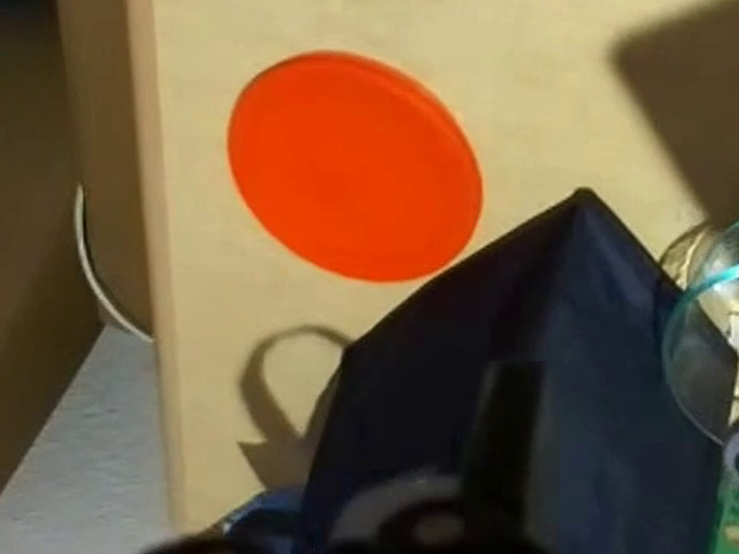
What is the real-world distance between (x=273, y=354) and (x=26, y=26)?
0.351m

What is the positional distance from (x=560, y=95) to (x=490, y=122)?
0.153ft

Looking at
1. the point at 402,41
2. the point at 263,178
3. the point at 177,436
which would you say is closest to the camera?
the point at 402,41

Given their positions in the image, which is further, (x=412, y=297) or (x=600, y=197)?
(x=412, y=297)

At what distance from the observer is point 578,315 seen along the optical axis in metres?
0.662

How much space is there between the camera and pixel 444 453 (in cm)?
65.1

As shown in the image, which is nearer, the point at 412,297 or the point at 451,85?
the point at 451,85

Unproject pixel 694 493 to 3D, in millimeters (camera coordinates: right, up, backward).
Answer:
(177, -121, -668)

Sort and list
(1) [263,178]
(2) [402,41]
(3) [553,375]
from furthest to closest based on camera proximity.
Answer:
1. (1) [263,178]
2. (2) [402,41]
3. (3) [553,375]

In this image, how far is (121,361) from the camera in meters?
1.112

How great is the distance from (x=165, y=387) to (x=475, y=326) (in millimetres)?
314

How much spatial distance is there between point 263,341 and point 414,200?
0.604 feet

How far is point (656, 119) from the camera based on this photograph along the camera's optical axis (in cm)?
66.3

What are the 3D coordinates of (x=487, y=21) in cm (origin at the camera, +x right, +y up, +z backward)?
(6.3, 13.7, -66.5)

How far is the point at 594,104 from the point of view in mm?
671

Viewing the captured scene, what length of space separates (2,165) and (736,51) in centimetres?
58.2

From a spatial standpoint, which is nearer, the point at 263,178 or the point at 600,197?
the point at 600,197

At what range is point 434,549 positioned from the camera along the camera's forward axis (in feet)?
0.370

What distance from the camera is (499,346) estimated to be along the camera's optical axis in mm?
663

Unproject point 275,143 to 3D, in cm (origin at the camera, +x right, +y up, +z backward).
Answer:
(-5.2, 7.8, -75.7)

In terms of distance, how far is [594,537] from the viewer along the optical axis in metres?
0.605

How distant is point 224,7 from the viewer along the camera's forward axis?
2.362 feet

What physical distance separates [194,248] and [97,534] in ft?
0.999
